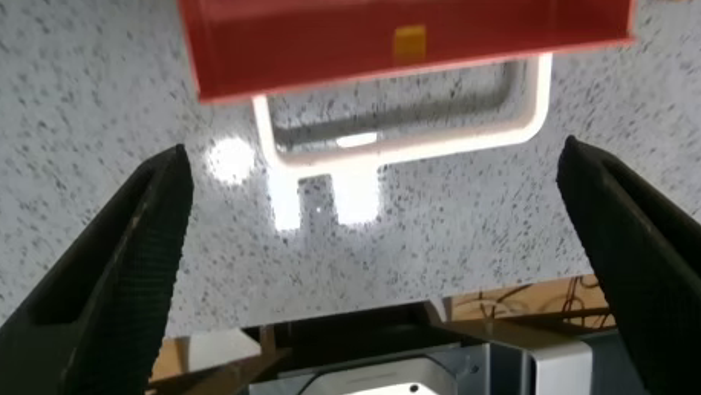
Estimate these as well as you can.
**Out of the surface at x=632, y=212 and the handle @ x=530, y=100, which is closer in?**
the surface at x=632, y=212

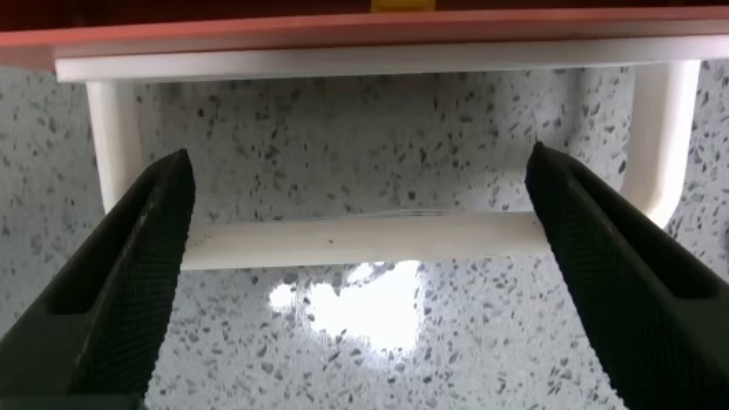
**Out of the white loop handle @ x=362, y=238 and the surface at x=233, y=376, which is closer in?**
the white loop handle @ x=362, y=238

